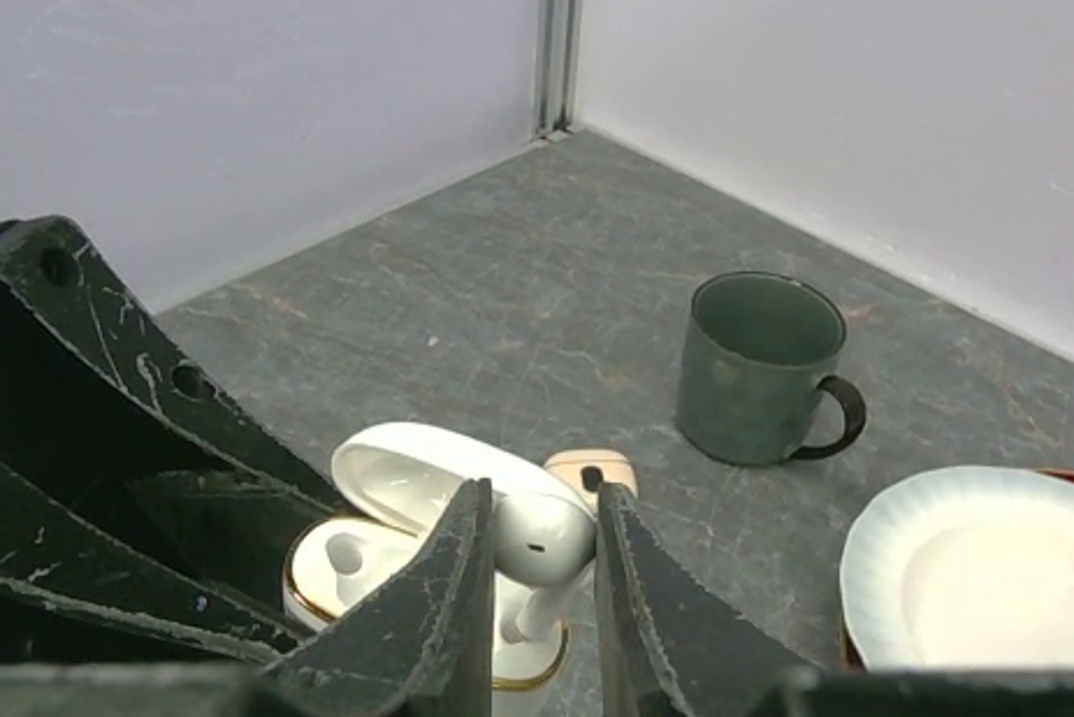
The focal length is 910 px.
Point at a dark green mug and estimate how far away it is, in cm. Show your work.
Location: (764, 337)
Edges: (771, 274), (771, 462)
Span in the image = 462 − 274 = 188 px
Physical span ≈ 11.5 cm
Distance from the camera = focal length × physical span / span in the image = 910 × 11.5 / 188 = 55.7 cm
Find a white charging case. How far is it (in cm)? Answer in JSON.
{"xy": [397, 469], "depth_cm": 16.7}
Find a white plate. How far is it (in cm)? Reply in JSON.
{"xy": [975, 565], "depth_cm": 47.6}
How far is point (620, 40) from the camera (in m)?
0.85
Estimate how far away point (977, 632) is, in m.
0.45
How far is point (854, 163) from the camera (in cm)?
74.4
